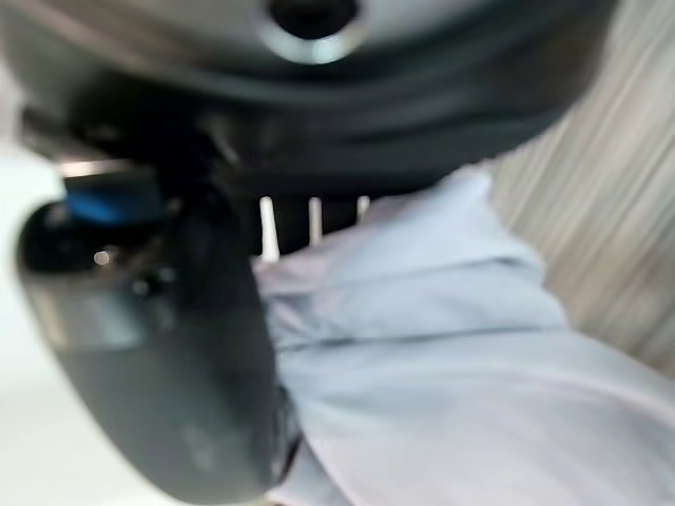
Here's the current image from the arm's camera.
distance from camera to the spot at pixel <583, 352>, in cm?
9.8cm, roughly.
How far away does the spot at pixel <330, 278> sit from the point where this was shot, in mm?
100mm or so.
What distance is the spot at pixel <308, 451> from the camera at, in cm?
The depth is 12.0cm.
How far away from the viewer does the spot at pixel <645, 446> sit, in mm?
Somewhere near 119mm.
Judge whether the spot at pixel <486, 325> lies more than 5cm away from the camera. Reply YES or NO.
YES
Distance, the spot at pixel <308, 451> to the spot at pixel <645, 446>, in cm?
They're about 12.9cm apart.
